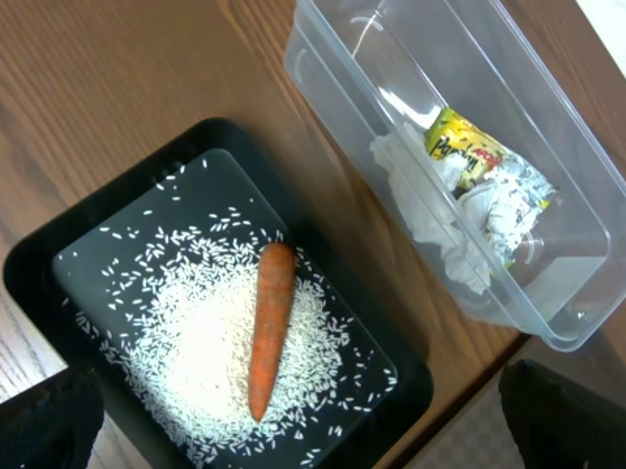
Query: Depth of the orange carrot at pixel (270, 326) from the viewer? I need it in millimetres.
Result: roughly 310 mm
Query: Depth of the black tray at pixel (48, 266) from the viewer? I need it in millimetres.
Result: roughly 294 mm
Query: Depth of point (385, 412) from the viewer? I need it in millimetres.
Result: roughly 346 mm
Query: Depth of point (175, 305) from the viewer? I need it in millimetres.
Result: roughly 314 mm
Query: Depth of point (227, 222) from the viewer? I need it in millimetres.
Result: roughly 331 mm
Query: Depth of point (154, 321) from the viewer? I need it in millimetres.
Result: roughly 309 mm
